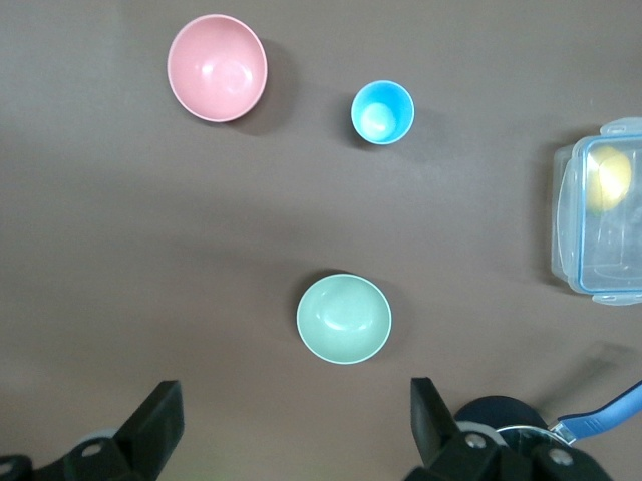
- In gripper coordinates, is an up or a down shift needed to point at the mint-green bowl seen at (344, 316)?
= down
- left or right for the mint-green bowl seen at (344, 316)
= right
